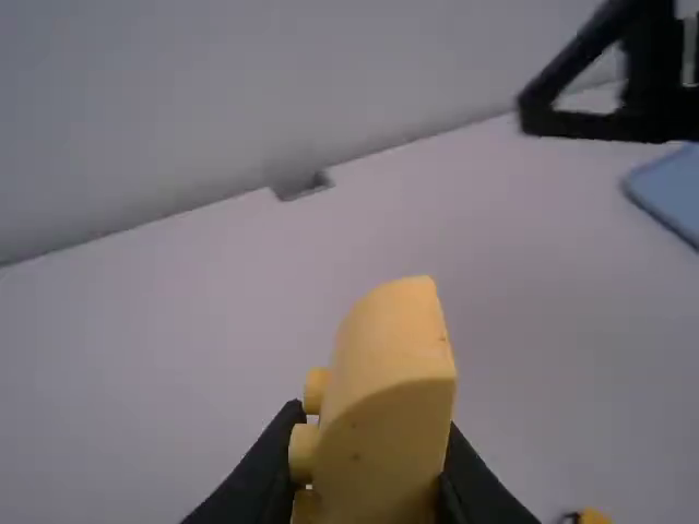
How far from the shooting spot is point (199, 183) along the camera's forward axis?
446 millimetres

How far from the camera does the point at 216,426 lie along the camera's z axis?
0.307 m

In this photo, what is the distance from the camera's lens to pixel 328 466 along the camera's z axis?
0.066m

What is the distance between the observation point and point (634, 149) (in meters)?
0.589

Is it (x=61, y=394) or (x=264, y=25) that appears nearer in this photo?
(x=61, y=394)

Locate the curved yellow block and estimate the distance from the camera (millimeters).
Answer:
(388, 399), 62 millimeters

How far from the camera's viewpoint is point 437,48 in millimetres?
486

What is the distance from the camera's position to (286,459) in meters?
0.068

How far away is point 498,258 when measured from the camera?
17.20 inches

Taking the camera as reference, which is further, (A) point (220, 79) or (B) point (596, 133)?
(A) point (220, 79)

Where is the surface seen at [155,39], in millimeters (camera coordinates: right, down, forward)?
(-159, -178, 331)

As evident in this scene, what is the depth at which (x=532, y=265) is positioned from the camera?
435 mm

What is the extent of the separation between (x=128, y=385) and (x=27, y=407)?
6.6 centimetres

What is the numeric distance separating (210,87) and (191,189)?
11.1 cm

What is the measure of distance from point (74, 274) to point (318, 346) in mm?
226

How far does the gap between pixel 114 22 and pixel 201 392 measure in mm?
280

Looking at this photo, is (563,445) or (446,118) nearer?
(563,445)

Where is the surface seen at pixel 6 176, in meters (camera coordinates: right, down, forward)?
(-0.286, -0.073, 0.342)
